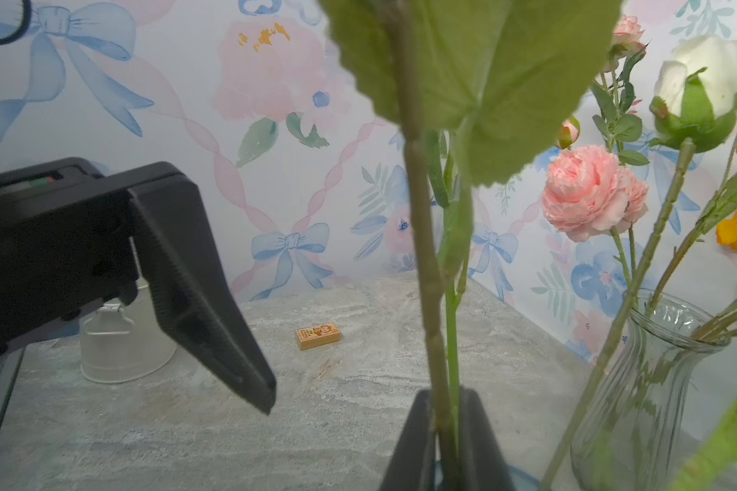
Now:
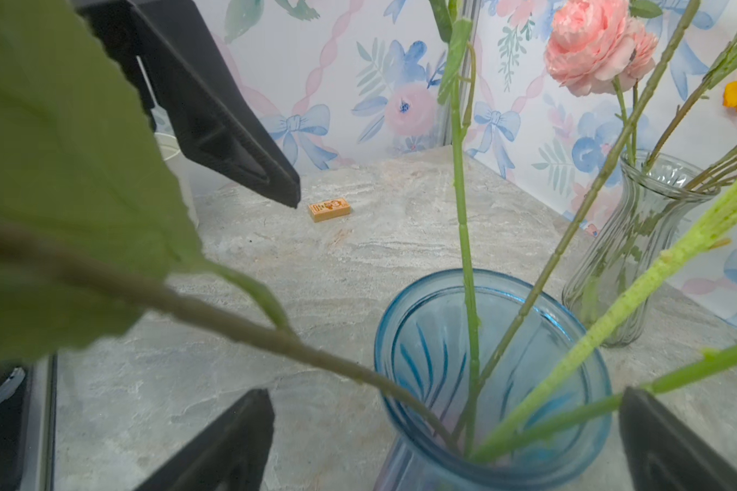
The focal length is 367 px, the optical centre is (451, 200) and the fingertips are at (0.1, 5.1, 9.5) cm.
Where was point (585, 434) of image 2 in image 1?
out of view
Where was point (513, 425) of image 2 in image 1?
out of view
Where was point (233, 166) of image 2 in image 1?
[207, 354]
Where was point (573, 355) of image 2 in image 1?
out of view
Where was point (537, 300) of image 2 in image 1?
out of view
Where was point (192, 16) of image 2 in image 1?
[190, 201]
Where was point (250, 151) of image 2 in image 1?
[225, 345]
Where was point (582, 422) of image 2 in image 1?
out of view
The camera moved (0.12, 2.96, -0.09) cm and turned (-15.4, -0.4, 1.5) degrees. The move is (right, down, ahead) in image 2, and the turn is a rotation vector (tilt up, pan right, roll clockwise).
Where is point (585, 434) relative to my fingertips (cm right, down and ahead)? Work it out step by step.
In image 1: out of view, so can't triangulate
Depth ≈ 14.2 cm
Right of the camera ≈ 5.2 cm
Down from the camera ≈ 8.5 cm
Offset = (right, down, depth) - fingertips = (5.2, 8.5, 14.2) - (0.1, 5.1, 9.5) = (5.1, 3.4, 4.7) cm
Would the fingertips close on that exact spot? no
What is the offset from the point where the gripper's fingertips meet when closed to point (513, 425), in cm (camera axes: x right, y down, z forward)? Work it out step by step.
In image 1: out of view, so can't triangulate
Depth ≈ 18.2 cm
Right of the camera ≈ 3.1 cm
Down from the camera ≈ 10.4 cm
Offset = (right, down, depth) - fingertips = (3.1, 10.4, 18.2) - (0.1, 5.1, 9.5) = (3.0, 5.3, 8.7) cm
Would the fingertips close on that exact spot? no
